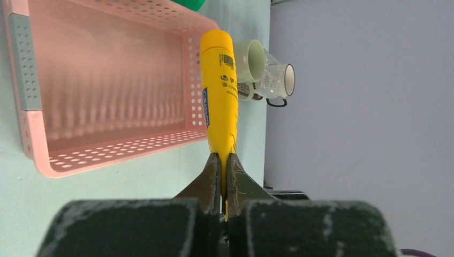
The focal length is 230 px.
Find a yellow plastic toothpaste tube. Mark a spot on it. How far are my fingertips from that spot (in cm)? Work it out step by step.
Where the fingertips would meet: pixel (226, 158), depth ≈ 14.9 cm
Yellow plastic toothpaste tube: pixel (219, 88), depth ≈ 16.2 cm
Forward = object depth − fingertip depth = 16.2 − 14.9 = 1.3 cm
Right of the fingertips ≈ -0.5 cm
Down from the fingertips ≈ -4.8 cm
Total distance = √(forward² + right² + down²) = √(1.3² + (-0.5)² + (-4.8)²) = 5.0 cm
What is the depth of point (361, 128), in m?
0.745
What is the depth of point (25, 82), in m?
0.194
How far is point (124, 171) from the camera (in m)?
0.367
